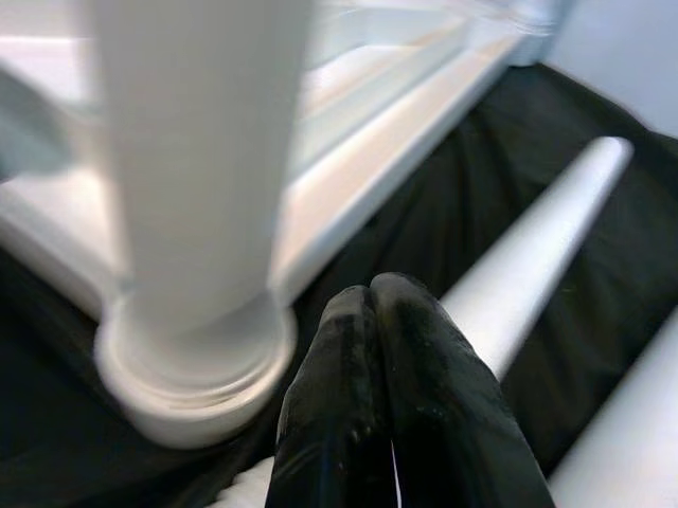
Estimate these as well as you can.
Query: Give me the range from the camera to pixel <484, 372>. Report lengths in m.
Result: 0.064 meters.
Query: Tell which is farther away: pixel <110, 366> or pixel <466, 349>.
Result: Pixel <110, 366>.
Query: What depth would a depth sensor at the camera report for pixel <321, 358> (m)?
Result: 0.067 meters.
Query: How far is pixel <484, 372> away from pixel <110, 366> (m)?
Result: 0.113 meters.
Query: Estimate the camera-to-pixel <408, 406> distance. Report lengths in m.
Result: 0.061 meters.
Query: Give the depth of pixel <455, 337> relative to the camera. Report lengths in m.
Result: 0.069 meters.
